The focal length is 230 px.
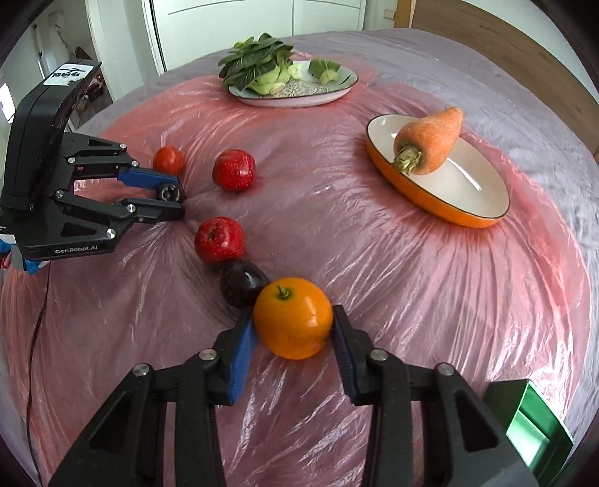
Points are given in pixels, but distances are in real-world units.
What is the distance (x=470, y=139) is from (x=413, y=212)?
185 millimetres

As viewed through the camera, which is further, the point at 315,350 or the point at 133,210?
the point at 133,210

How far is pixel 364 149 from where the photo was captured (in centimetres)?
20.4

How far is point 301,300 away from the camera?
3.99 inches

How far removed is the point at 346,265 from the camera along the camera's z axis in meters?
0.137

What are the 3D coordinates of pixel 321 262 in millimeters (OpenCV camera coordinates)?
(18, 7, 138)

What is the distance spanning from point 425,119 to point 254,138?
0.546 ft

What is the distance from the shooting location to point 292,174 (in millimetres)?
178

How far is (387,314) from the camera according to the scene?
11.9cm

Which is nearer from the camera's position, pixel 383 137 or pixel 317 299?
pixel 317 299

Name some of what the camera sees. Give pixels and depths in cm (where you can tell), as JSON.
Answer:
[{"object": "red apple", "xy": [220, 240], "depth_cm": 12.9}, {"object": "green box", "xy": [532, 423]}]

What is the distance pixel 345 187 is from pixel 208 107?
210 mm

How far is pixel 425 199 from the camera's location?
0.153 metres

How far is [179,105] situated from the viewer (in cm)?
23.5

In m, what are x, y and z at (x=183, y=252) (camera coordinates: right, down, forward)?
(-0.075, 0.001, 0.147)

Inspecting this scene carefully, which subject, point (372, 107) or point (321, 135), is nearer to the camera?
point (321, 135)

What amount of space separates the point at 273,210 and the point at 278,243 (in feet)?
0.091

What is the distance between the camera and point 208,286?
0.136 meters
